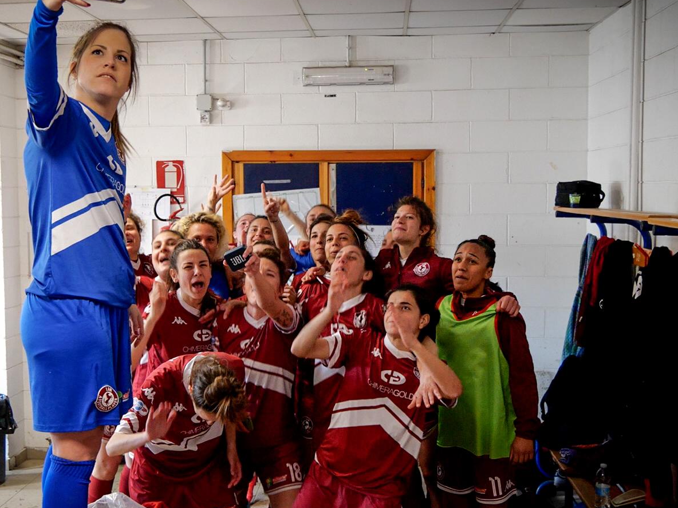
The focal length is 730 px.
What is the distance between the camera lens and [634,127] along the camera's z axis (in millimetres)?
3954

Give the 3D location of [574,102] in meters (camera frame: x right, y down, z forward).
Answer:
(1.52, -0.99, 4.88)

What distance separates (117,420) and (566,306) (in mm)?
3774

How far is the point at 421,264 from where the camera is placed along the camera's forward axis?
359 cm

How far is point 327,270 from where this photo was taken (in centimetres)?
349

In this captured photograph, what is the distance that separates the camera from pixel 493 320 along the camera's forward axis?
3000 mm

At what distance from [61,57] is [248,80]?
4.23ft

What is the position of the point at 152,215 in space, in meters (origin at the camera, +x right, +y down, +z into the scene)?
(-1.29, -0.26, 5.00)

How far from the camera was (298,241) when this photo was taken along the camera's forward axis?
462 centimetres

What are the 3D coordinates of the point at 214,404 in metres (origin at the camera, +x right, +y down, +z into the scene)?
(-0.42, 0.51, 2.44)

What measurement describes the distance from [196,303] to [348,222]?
0.83 m

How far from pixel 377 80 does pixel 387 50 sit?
0.76 feet

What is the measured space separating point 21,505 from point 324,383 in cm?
249

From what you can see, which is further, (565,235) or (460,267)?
(565,235)

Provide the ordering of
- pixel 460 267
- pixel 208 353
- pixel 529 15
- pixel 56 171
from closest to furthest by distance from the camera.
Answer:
pixel 56 171, pixel 208 353, pixel 460 267, pixel 529 15

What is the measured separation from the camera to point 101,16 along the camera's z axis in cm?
424

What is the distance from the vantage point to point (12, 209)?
4961 mm

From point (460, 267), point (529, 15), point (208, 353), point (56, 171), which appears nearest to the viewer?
point (56, 171)

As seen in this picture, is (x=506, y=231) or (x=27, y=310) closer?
(x=27, y=310)

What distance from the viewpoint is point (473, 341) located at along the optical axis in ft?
9.87

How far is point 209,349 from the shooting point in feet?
9.37

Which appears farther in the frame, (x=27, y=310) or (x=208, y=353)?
(x=208, y=353)

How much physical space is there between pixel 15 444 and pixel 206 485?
2849 mm
